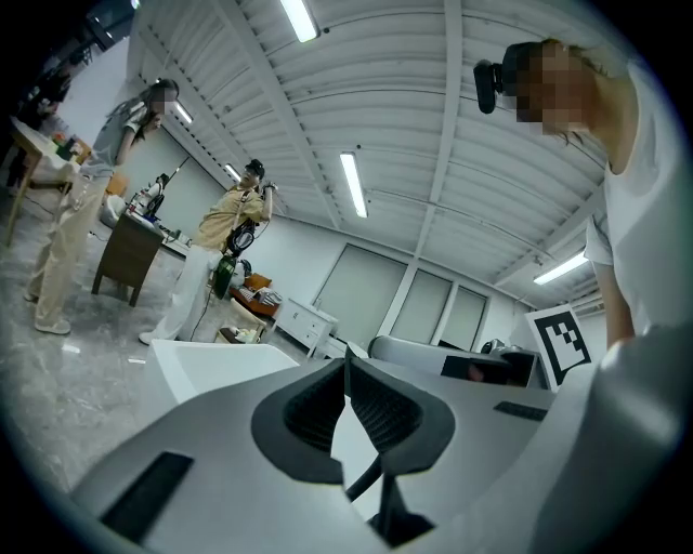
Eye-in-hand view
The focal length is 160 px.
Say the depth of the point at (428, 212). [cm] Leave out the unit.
209.8

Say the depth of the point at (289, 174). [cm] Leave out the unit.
303.6

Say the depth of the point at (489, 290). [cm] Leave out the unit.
279.1

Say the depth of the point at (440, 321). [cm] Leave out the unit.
288.1

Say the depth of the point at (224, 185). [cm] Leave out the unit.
409.4

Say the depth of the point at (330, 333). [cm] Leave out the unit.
341.9

